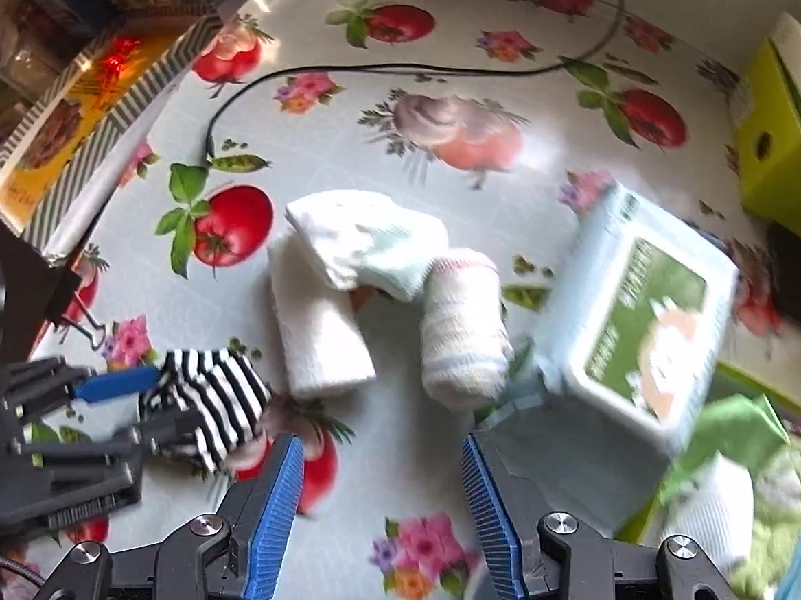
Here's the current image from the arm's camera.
Tell me the width of the white sock at column 359, row 237 in the real world.
[1] 35 mm
[2] 16 mm
[3] 51 mm
[4] 24 mm
3
Tell me the actual length of the white sock at column 359, row 237.
[1] 111 mm
[2] 171 mm
[3] 73 mm
3
Find the depth of the white towel at column 329, row 358.
[1] 224 mm
[2] 63 mm
[3] 119 mm
1
